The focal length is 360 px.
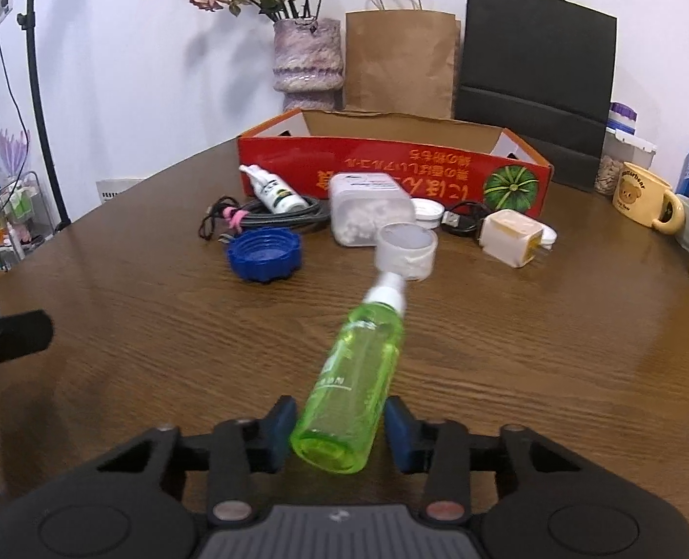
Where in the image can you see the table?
[145,333]

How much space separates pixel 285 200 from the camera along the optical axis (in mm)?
312

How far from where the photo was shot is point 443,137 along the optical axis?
1.716ft

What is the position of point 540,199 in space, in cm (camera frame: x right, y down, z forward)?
(20.2, -8.7, 33.0)

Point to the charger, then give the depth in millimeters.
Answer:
(511,238), 273 millimeters

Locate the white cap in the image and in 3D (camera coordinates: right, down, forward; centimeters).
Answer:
(408, 250), at (4.4, -2.0, 24.7)

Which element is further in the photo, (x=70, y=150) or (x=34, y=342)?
(x=70, y=150)

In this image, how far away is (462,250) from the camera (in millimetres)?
300

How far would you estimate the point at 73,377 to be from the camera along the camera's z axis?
175mm

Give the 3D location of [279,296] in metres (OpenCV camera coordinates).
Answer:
(-0.044, 0.011, 0.243)

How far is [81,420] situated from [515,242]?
32.6 centimetres

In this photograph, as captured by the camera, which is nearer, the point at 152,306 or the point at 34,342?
the point at 34,342

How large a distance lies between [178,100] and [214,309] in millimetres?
853

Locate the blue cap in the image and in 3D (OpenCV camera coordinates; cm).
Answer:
[264, 255], at (-5.8, -1.8, 26.2)

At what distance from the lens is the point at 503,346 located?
0.673ft

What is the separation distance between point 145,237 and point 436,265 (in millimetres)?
278

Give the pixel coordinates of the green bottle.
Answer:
(354,381)

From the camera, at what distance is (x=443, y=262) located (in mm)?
283

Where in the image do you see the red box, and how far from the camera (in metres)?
[389, 167], 0.348 metres

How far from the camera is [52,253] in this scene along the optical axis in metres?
0.311

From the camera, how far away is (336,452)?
10.5 centimetres

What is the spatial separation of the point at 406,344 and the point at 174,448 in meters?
0.154

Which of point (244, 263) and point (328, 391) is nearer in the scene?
point (328, 391)
